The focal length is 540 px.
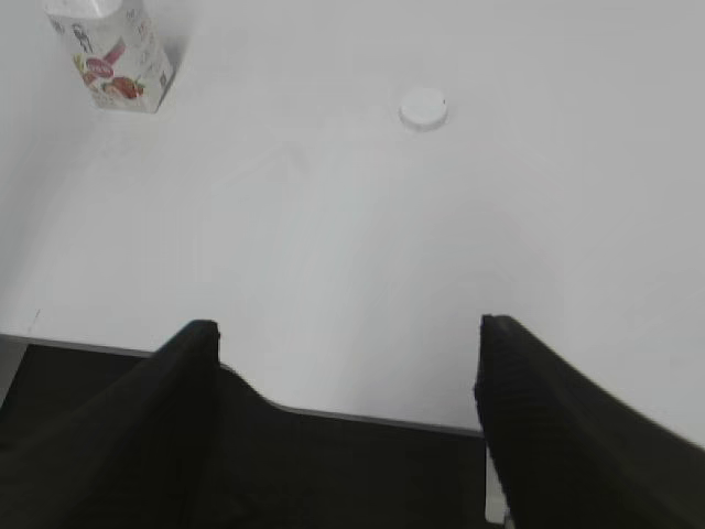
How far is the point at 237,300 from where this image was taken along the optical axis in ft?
1.227

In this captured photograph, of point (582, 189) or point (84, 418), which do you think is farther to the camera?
point (582, 189)

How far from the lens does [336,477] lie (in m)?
0.328

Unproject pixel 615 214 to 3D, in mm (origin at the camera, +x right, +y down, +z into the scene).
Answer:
(191, -22, 398)

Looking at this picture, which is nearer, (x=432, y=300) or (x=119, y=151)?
(x=432, y=300)

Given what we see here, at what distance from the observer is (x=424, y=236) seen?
1.296ft

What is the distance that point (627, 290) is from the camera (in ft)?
1.209

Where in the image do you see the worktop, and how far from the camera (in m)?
(329, 219), 0.405 m

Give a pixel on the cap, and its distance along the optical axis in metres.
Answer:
[423, 110], 0.445 metres

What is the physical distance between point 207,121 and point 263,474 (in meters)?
0.285

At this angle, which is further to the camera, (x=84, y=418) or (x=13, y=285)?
(x=13, y=285)

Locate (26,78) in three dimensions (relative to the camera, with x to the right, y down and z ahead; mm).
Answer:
(-294, -148, 489)

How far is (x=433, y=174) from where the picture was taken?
0.422 m

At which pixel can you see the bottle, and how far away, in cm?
(111, 47), 40.9 cm

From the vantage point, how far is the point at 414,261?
38.5 cm

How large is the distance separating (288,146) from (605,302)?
26.4 cm

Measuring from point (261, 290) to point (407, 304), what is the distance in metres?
0.102

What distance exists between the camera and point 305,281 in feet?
1.246

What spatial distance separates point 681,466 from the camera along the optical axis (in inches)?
2.64
